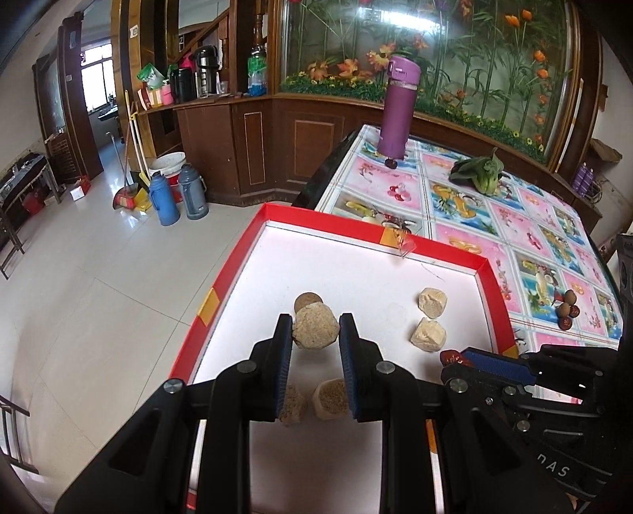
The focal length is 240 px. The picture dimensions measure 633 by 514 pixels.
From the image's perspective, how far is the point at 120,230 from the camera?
1367mm

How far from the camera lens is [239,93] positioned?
3.676 feet

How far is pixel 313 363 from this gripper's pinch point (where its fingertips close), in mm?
51

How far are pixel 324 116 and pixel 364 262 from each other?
3.946 feet

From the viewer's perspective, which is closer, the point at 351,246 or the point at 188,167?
the point at 351,246

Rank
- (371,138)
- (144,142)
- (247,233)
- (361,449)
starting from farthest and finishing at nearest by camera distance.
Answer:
(144,142) → (371,138) → (247,233) → (361,449)

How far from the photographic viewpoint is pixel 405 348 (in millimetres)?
177

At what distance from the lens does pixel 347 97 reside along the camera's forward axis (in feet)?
3.53

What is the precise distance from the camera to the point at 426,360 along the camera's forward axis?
0.17 m

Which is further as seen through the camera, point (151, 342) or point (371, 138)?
point (151, 342)

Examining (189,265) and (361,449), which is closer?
(361,449)

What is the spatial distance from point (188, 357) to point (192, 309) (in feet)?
3.34

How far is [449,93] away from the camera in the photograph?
93.5 centimetres

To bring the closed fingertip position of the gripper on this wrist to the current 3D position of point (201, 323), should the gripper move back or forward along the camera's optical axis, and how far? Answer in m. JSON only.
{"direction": "forward", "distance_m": 0.021}

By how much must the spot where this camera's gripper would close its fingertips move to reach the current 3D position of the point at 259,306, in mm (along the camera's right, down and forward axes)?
(-44, 2, 60)

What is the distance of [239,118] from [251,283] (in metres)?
1.29

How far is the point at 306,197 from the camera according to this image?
326mm

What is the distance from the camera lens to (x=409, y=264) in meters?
0.24

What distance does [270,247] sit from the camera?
23.7 centimetres

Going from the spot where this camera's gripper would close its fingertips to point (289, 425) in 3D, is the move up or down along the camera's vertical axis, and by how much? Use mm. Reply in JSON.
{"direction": "down", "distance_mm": 72}

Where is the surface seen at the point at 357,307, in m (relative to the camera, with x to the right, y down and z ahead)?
(0.037, 0.039, 0.201)

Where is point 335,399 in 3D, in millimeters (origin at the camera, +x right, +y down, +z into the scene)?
(12, 79, 122)

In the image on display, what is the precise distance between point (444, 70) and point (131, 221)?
2.27 m

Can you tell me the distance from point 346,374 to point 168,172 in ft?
5.51

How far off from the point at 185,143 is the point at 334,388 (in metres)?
1.65

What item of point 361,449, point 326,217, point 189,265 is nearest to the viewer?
point 361,449

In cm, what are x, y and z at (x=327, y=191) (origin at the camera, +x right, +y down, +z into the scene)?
(1.9, -9.3, 32.1)
